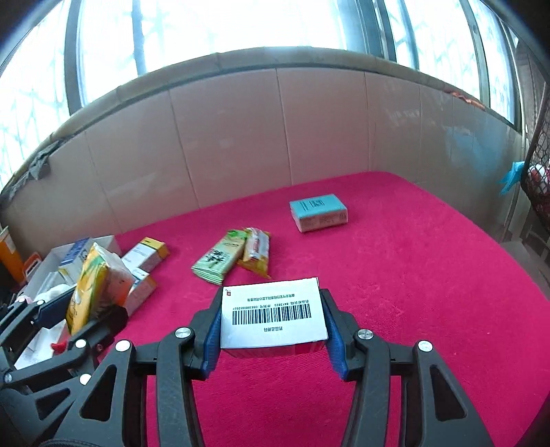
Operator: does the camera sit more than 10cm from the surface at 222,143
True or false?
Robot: True
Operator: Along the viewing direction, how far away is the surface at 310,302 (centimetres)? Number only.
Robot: 9.3
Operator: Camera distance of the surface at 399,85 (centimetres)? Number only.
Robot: 34.2
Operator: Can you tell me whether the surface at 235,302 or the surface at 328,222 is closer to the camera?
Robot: surface at 235,302
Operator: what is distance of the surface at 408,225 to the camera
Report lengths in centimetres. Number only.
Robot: 27.3
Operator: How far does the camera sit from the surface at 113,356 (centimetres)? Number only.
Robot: 5.2
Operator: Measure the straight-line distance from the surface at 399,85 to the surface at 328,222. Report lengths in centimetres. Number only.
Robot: 41.9
